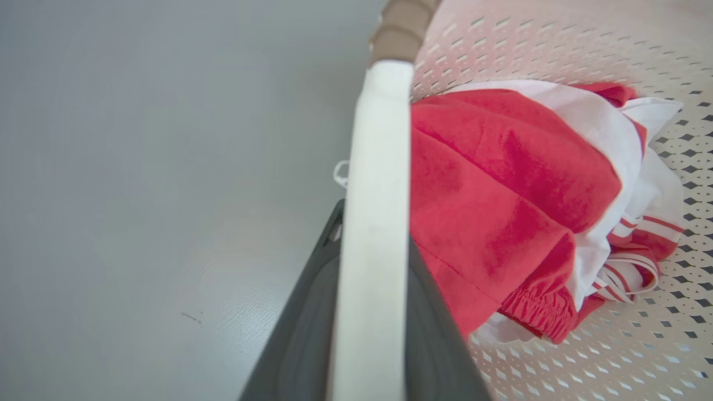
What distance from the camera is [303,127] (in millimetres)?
216

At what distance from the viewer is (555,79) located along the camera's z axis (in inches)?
6.38

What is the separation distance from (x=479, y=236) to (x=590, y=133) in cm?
8.5

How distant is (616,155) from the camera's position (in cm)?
13.7

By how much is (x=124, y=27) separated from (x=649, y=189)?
0.406 metres

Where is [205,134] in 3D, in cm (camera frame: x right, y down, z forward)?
(-11.6, -4.4, 20.9)

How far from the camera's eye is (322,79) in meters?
0.214

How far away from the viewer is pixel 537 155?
0.439 ft

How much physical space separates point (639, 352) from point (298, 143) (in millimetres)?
281

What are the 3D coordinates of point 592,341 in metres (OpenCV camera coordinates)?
(0.168, 0.106, 0.185)

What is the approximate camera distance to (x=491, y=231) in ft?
0.427

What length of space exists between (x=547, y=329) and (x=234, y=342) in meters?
0.234

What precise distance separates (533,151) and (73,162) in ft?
1.053

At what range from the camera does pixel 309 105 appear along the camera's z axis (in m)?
0.214

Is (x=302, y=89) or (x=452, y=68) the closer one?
(x=452, y=68)

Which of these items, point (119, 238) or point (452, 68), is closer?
point (452, 68)

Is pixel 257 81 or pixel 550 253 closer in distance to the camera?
pixel 550 253

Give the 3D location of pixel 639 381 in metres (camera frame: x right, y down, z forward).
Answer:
(0.173, 0.117, 0.153)

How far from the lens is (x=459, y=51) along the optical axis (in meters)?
0.131

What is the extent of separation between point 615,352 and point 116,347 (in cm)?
38.3

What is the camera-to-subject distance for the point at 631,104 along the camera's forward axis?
0.170m
